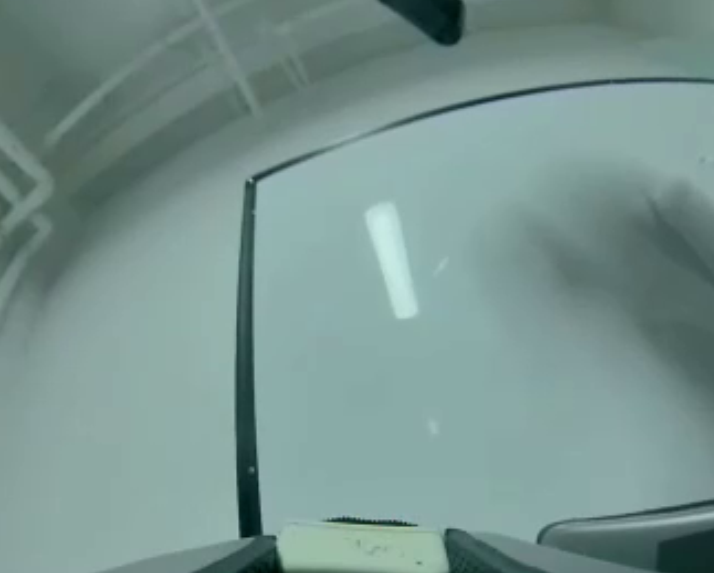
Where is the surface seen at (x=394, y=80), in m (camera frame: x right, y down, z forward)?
(0.164, -0.918, 1.446)

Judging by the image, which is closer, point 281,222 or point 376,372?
point 376,372

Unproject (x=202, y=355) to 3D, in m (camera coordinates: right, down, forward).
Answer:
(-0.381, 0.156, 0.764)

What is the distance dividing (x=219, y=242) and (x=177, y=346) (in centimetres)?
37.4

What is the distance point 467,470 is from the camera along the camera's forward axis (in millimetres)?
187

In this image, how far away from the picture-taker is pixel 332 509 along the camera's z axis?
19.0 centimetres

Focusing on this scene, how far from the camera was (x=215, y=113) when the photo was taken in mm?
1765

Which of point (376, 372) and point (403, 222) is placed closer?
point (376, 372)

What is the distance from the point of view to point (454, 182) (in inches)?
14.65

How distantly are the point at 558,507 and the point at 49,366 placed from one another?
1.602 meters

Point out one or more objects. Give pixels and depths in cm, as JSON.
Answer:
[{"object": "whiteboard", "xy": [562, 337], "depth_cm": 22.8}]

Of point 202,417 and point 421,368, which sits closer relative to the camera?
point 421,368

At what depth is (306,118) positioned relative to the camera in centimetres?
144.2

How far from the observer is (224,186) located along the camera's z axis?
4.189 ft

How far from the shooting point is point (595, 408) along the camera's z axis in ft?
0.621

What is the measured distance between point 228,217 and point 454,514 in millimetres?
1131

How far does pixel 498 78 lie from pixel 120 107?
70.88 inches

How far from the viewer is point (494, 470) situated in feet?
0.599
